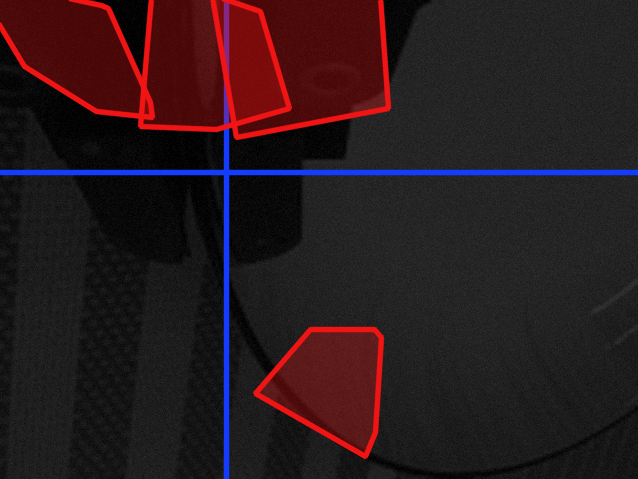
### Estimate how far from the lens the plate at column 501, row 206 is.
~17 centimeters

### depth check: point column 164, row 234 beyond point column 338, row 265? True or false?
False

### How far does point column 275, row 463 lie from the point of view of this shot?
~17 centimeters

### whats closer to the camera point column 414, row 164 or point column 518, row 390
Point column 414, row 164

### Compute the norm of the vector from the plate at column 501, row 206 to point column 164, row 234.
~10 centimeters

